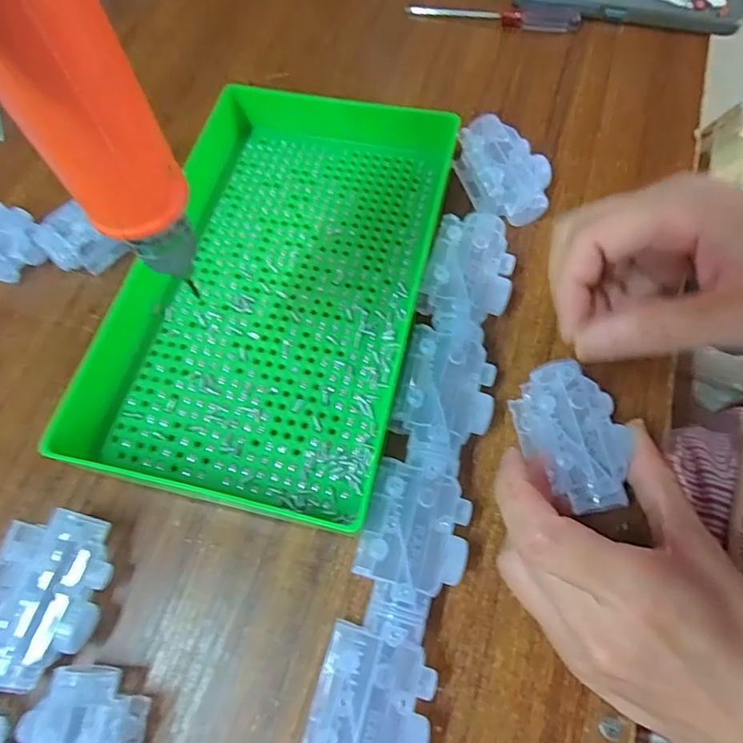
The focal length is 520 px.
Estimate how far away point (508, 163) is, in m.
0.30
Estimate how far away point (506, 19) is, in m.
0.40
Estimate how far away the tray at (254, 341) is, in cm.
28.7
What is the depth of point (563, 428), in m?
0.23
